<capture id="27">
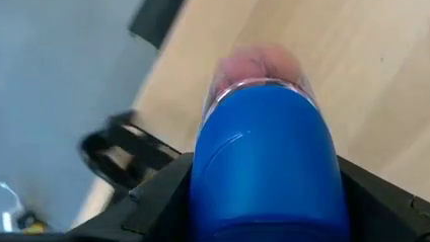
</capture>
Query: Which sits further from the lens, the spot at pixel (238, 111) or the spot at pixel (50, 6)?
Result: spot at pixel (50, 6)
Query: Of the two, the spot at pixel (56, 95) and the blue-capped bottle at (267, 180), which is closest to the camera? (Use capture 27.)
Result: blue-capped bottle at (267, 180)
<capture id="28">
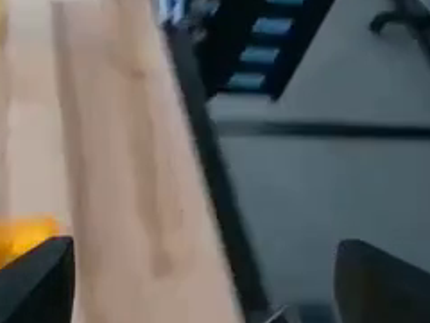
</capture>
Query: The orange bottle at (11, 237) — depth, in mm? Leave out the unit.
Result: 316
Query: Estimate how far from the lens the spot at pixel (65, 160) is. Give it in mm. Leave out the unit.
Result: 383
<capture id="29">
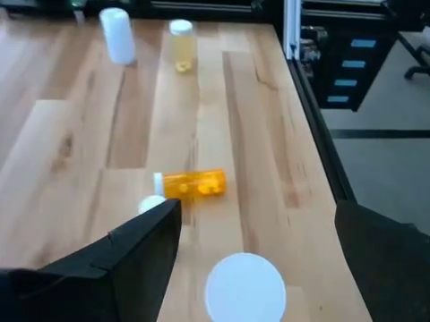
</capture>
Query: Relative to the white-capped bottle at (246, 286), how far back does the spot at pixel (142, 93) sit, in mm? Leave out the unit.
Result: 206
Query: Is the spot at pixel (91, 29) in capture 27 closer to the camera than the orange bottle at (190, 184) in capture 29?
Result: No.
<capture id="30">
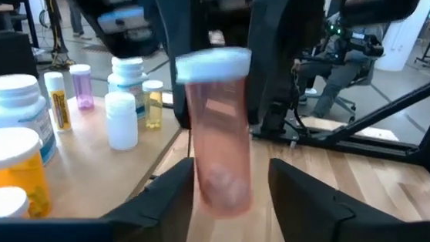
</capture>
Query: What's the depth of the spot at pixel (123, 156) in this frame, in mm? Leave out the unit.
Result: 275
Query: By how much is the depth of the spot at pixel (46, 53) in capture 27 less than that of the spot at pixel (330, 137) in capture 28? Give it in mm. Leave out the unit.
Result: 680
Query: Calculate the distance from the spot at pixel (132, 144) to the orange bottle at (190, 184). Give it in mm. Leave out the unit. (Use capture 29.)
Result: 89
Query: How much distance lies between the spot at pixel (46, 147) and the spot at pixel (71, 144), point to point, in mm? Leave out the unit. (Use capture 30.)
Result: 36
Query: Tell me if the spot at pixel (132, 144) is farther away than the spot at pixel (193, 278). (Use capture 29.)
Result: Yes.
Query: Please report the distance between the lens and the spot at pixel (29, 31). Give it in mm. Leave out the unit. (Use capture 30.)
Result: 3727
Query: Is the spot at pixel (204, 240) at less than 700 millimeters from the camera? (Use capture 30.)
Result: Yes.
